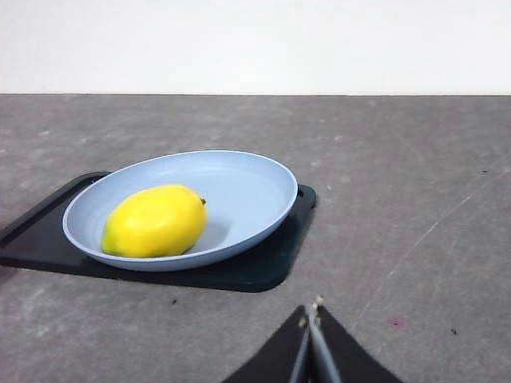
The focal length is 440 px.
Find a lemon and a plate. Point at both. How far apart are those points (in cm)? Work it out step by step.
Lemon: pixel (159, 221), depth ≈ 32.5 cm
Plate: pixel (249, 190), depth ≈ 44.0 cm
Difference across the image ≈ 6.0 cm
Depth difference = 44.0 − 32.5 = 11.5 cm
Distance = √(difference across the image² + depth difference²) = √(6.0² + 11.5²) = 13.0 cm
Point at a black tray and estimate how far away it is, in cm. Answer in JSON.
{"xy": [34, 242], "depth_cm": 39.6}
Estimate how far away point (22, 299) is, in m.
0.338
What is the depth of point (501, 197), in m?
0.435
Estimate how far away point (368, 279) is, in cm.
34.0
